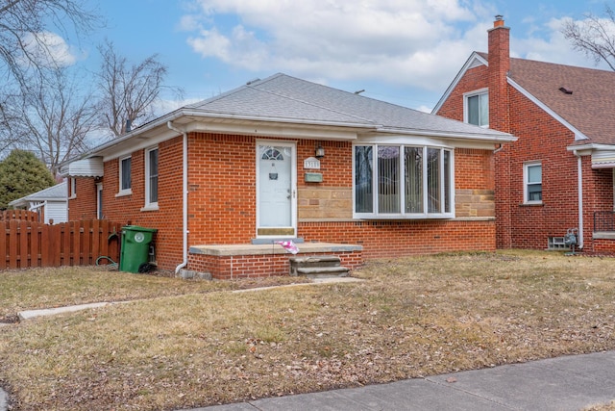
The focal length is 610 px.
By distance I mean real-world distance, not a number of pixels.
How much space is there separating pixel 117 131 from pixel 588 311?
3903 centimetres

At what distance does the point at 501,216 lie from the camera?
19.6 m

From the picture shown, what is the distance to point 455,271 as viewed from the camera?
11336 mm

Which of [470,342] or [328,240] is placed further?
[328,240]

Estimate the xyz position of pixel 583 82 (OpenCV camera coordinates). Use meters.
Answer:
(10.09, -4.49, 22.22)

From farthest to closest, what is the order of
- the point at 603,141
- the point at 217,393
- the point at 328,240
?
1. the point at 603,141
2. the point at 328,240
3. the point at 217,393

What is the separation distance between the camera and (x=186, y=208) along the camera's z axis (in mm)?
12070

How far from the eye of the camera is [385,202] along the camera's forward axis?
1423 centimetres

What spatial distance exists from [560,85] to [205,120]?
573 inches

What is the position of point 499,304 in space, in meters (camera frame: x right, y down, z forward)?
(2.57, 1.33, 8.16)

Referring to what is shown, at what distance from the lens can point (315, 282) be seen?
9.95 m

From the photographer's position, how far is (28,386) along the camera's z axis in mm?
4992

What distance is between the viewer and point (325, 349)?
6.02 metres

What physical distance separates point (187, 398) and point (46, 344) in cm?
230

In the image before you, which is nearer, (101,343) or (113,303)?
(101,343)

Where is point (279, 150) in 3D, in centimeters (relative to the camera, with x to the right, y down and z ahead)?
(-61, -118, 1305)

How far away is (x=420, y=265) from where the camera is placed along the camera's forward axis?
1242 cm

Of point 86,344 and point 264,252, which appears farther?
point 264,252

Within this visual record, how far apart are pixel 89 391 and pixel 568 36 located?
110 ft

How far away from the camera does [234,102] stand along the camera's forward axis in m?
12.6

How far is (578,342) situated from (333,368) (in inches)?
116

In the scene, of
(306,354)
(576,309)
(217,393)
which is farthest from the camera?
(576,309)

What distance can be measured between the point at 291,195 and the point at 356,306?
5.60 m
